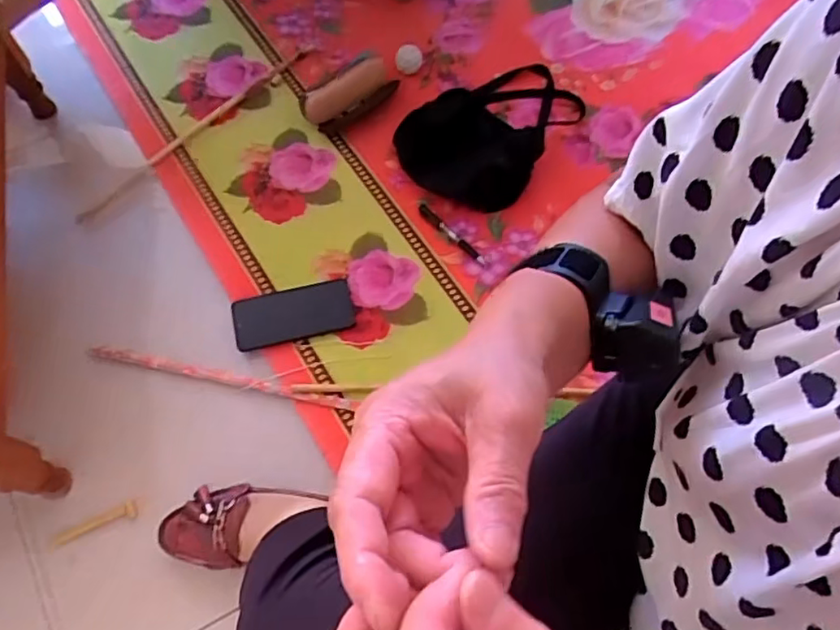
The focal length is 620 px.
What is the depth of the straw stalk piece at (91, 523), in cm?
72.5
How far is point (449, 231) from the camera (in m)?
0.869
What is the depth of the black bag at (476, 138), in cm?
91.9
